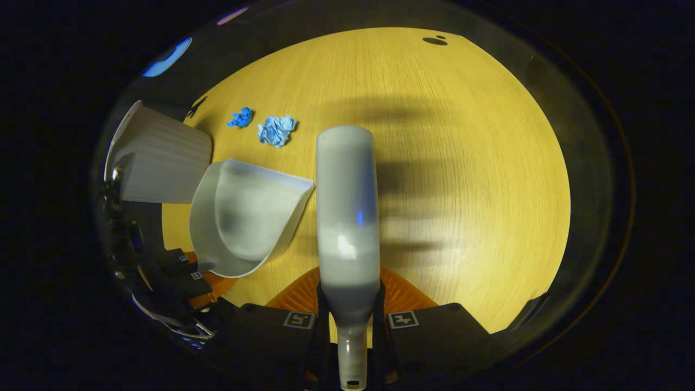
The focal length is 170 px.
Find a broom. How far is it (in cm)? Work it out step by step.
Position in the image: (348, 212)
Opposite edges: (318, 259), (379, 256)
Apparent size = sqrt((379 - 318)^2 + (259 - 256)^2) = 61 px
Physical size: about 3.5 cm
Distance from the camera = focal length * physical size / apparent size = 170 * 3.5 / 61 = 9.8 cm
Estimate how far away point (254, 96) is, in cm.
27.1
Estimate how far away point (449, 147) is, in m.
0.16
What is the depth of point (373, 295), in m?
0.09
